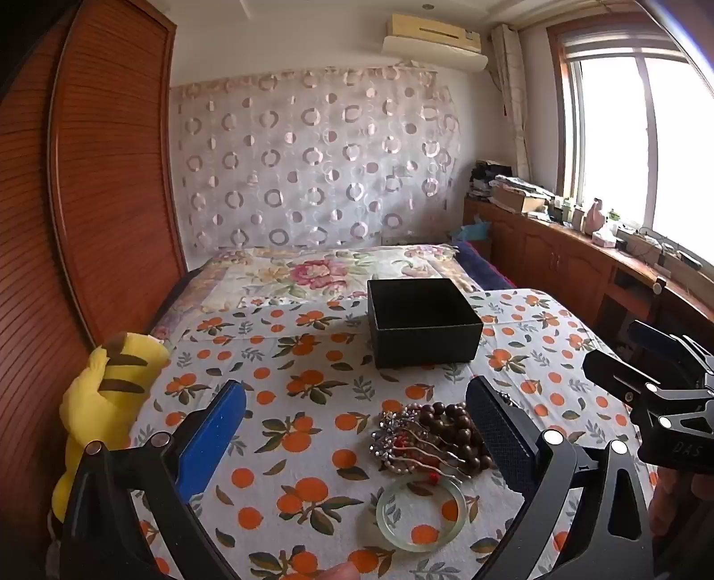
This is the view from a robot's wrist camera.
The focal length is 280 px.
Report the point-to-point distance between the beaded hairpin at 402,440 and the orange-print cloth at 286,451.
10.6cm

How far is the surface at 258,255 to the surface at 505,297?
124.1cm

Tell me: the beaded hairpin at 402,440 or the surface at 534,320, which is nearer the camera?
the beaded hairpin at 402,440

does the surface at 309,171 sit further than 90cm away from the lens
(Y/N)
Y

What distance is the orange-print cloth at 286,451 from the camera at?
22.0cm

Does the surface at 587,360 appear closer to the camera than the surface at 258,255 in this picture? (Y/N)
Y

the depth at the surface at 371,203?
210.1cm

